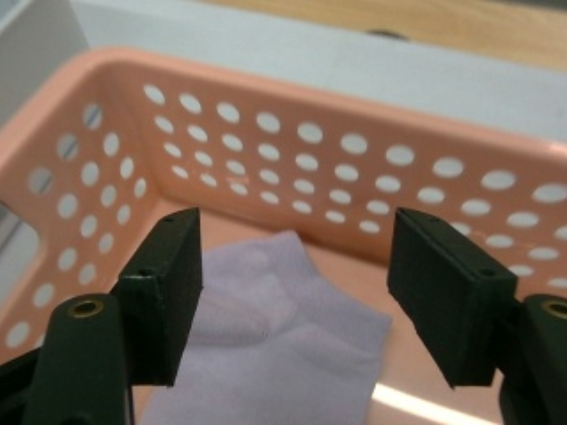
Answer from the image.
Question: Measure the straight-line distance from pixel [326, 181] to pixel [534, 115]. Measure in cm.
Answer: 15.3 cm

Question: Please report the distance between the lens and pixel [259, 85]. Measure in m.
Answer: 0.123 m

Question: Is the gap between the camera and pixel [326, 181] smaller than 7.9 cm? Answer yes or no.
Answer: no

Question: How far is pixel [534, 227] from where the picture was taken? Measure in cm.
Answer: 13.2 cm

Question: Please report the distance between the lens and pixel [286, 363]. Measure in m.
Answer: 0.145 m

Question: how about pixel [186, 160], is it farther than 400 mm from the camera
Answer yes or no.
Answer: no

